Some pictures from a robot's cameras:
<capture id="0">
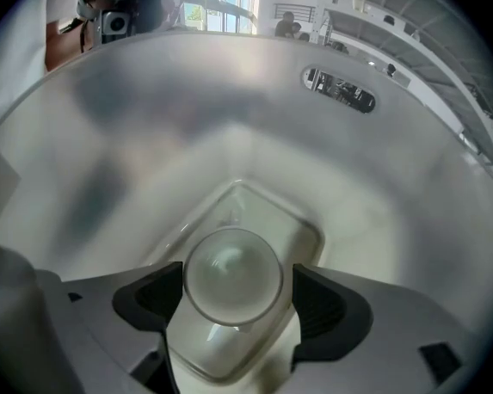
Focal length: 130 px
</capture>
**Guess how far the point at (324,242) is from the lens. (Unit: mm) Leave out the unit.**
218

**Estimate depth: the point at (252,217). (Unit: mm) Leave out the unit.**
239

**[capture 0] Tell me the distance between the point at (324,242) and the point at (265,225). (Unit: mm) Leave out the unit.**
118

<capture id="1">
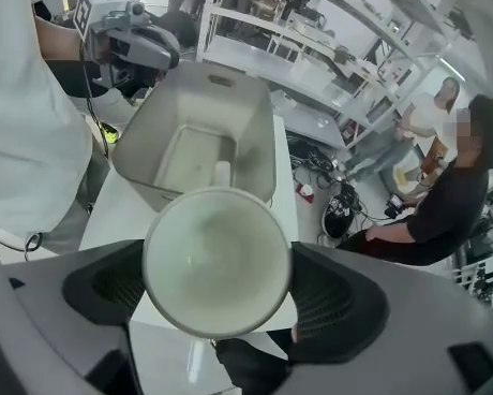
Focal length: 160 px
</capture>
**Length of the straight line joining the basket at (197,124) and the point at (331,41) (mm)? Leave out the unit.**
1423

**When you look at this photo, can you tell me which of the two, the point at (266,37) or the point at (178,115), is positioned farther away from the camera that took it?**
point at (266,37)

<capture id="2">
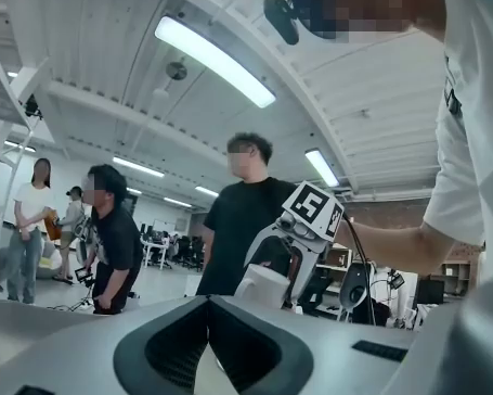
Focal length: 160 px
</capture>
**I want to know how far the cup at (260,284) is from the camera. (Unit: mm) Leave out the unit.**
251

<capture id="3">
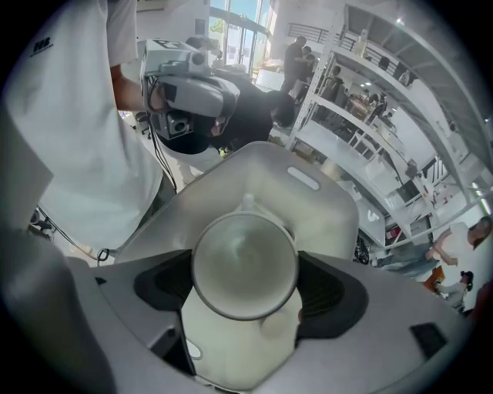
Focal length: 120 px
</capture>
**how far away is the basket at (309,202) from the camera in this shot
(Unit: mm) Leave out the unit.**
265

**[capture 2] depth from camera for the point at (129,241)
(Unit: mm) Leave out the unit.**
845

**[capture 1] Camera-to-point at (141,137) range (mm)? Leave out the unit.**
255

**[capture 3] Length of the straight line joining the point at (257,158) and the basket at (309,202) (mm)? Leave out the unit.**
164

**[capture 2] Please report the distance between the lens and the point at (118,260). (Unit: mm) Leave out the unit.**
766

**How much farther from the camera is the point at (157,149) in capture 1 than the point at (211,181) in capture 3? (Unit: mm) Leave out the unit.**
181

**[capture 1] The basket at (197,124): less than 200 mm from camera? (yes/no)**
No

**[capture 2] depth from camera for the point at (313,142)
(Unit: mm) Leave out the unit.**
2830

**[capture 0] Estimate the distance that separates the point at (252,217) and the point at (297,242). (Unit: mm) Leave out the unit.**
95

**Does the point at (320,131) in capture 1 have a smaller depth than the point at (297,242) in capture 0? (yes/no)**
No

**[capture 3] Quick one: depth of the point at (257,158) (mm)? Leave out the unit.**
258

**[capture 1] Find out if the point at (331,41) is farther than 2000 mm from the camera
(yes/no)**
No

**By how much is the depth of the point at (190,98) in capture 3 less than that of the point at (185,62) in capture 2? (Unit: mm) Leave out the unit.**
1450

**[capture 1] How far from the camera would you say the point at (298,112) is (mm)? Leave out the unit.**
1891

